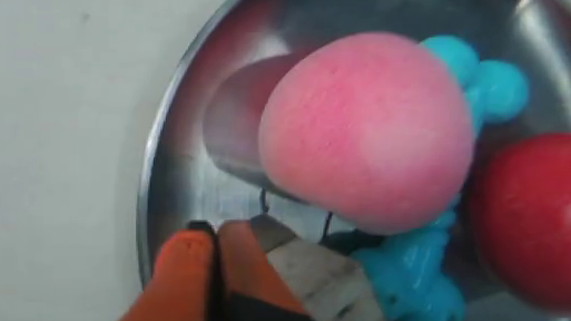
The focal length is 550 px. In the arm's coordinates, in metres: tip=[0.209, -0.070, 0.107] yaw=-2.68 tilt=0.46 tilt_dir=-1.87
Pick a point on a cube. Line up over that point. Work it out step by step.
Cube: at (337, 285)
Spot straight below the gripper: (134, 187)
Error right in the picture ≈ 0.064 m
Error up in the picture ≈ -0.031 m
Picture right, in the arm's axes = (cos(yaw), sin(yaw)) = (cos(-2.68), sin(-2.68)) = (-0.895, -0.445)
Picture up, in the arm's axes = (-sin(yaw), cos(yaw)) = (0.445, -0.895)
Move = error right × picture right + error up × picture up = 0.064 × (-0.895, -0.445) + (-0.031) × (0.445, -0.895) = (-0.071, -0.001) m
New position = tip + move = (0.209, -0.070) + (-0.071, -0.001) = (0.138, -0.071) m
Distance to move = √((-0.071)² + (-0.001)²) = 0.071 m
Lined up before the move (within 0.02 m)? 0.071 ≥ 0.02, so no
